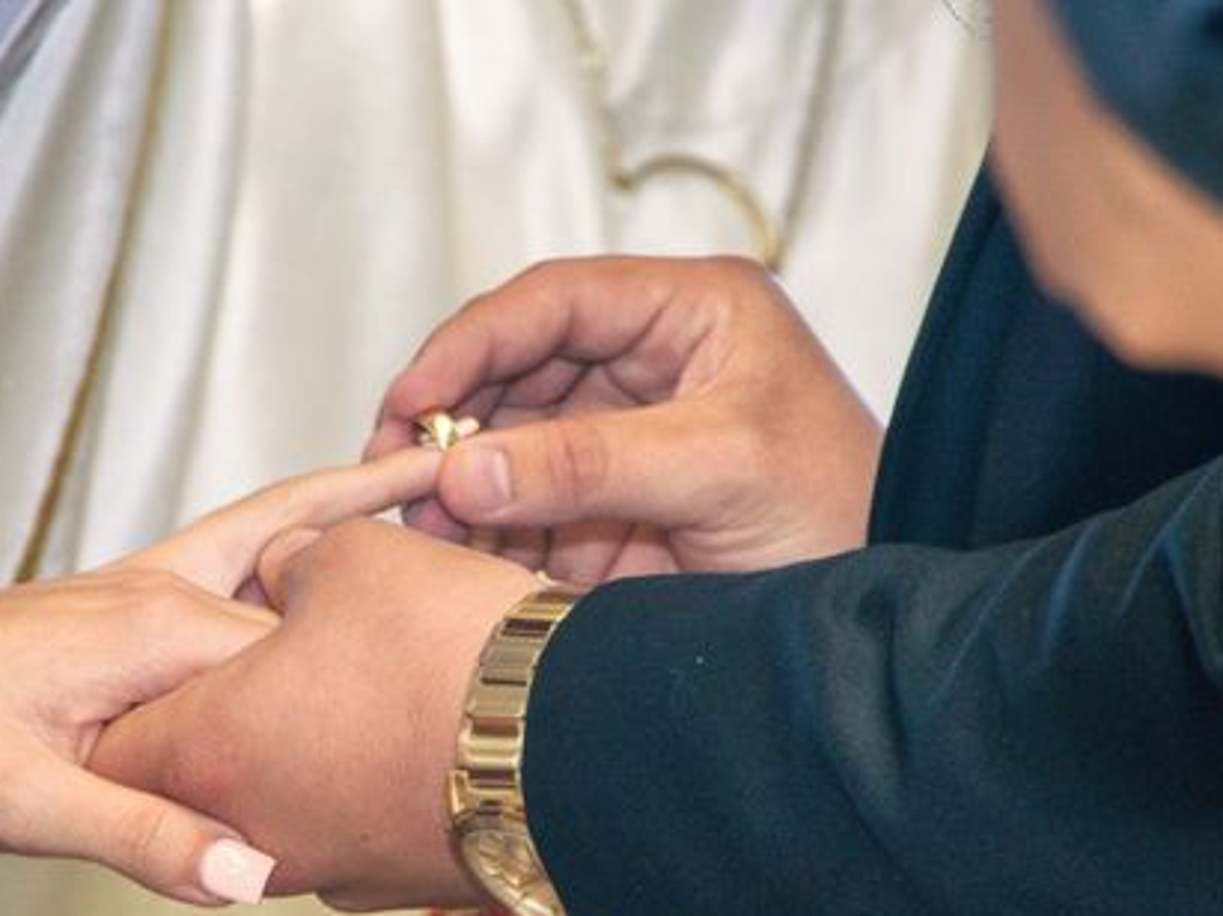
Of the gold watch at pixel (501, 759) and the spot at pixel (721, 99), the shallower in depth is the gold watch at pixel (501, 759).
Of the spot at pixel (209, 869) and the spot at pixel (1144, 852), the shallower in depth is the spot at pixel (1144, 852).
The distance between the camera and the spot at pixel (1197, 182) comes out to 618 millimetres.
